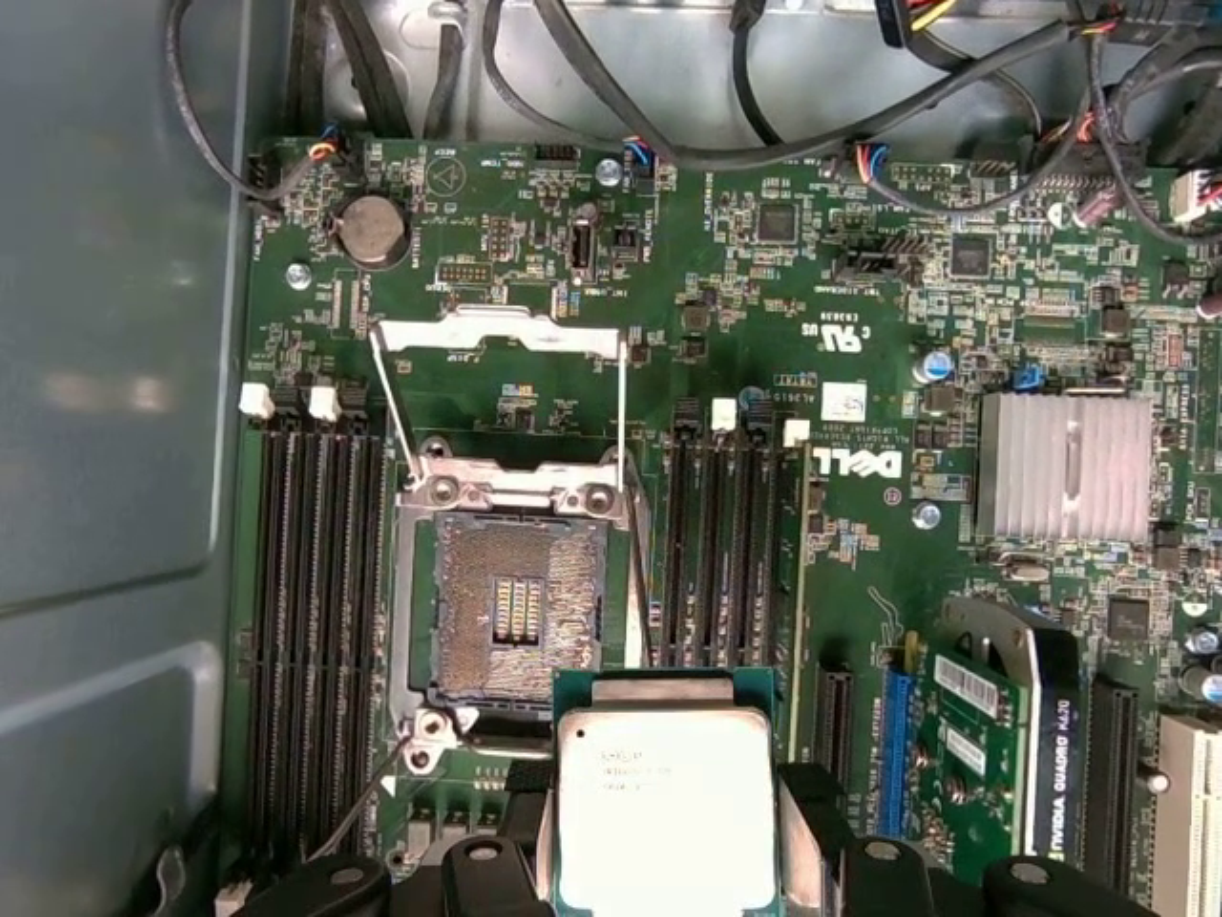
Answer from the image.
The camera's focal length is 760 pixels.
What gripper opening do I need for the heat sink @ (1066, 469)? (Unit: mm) 46 millimetres.
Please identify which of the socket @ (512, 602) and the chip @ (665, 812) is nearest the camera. The chip.
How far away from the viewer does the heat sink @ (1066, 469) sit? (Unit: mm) 212 millimetres.
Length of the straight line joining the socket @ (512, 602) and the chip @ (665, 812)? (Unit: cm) 10.6 centimetres.
